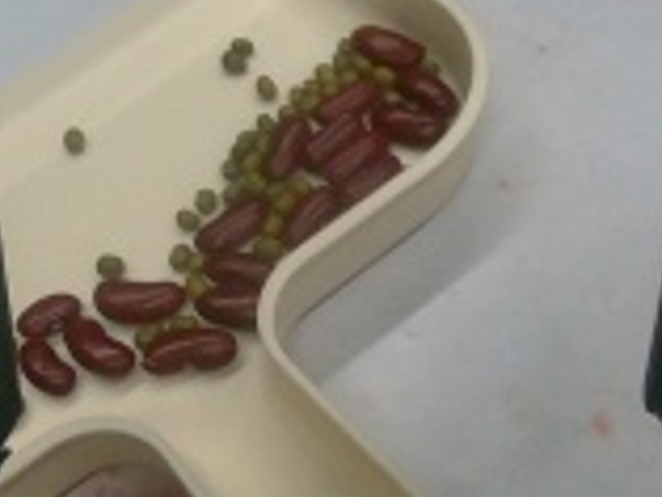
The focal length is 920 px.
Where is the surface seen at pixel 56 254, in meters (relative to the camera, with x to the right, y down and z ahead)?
(-0.057, 0.001, 0.189)

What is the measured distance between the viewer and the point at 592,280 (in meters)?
0.169

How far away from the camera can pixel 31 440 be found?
16.0 cm

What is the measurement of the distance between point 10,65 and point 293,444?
12.8 cm

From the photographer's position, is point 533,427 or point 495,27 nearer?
point 533,427

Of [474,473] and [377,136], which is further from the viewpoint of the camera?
[377,136]

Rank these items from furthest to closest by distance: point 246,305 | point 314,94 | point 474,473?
point 314,94, point 246,305, point 474,473

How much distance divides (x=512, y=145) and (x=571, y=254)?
2.9 centimetres

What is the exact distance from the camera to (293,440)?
0.158 metres

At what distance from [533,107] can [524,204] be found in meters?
0.025

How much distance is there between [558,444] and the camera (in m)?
0.151

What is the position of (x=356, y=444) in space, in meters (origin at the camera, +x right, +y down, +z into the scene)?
(0.004, 0.033, 0.153)

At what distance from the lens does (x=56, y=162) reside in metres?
0.205

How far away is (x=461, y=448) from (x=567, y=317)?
3.1cm

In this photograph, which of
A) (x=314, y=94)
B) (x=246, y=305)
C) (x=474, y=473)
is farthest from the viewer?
(x=314, y=94)

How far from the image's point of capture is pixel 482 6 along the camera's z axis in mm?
214

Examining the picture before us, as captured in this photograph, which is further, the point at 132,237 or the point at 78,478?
the point at 132,237

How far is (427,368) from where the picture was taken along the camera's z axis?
0.534 ft

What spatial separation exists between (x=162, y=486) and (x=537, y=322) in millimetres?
73

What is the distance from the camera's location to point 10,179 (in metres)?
0.205

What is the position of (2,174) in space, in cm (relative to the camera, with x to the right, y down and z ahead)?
(-7.4, -1.6, 20.5)

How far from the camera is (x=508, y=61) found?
8.02 inches

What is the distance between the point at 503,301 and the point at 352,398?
33 millimetres
